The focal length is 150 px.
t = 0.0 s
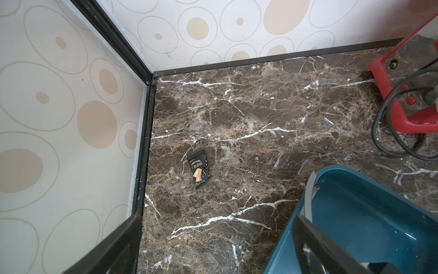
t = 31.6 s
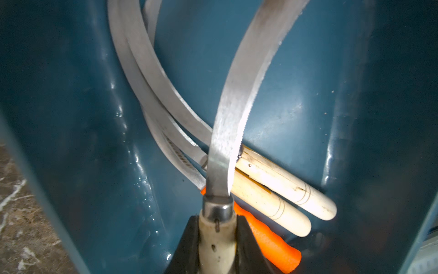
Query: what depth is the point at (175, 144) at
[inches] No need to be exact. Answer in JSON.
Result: {"estimate_in": 6}
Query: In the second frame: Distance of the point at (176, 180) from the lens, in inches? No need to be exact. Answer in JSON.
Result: {"estimate_in": 6}
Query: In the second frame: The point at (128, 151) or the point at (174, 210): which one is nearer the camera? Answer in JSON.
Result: {"estimate": "point at (128, 151)"}
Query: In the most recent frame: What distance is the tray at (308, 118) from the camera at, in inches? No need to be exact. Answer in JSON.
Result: {"estimate_in": 6}
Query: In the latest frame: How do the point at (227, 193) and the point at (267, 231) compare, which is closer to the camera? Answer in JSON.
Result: {"estimate": "point at (227, 193)"}
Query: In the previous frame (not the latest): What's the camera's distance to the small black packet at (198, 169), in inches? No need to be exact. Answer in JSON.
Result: {"estimate_in": 15}
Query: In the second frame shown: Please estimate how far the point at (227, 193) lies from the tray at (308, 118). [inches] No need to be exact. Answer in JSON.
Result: {"estimate_in": 5}
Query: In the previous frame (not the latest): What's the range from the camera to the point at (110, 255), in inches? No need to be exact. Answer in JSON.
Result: {"estimate_in": 3}
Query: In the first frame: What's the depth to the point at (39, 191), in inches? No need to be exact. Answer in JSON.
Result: {"estimate_in": 10}
